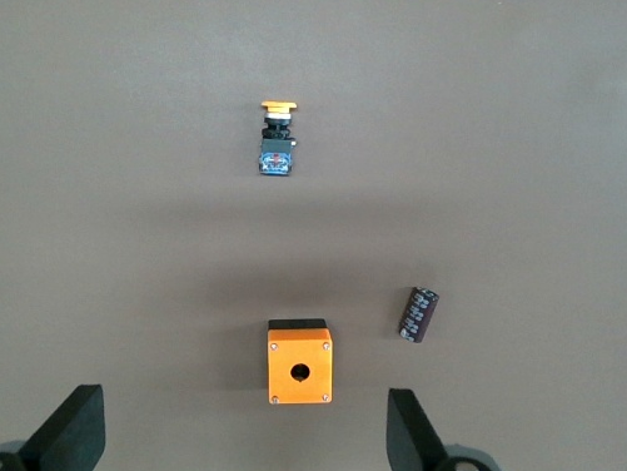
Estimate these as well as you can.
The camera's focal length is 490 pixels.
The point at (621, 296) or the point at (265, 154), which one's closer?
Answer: the point at (265, 154)
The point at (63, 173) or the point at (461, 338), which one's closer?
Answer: the point at (63, 173)
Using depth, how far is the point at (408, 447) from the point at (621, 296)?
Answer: around 62.8 cm
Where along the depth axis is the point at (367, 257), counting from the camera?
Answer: around 59.5 cm
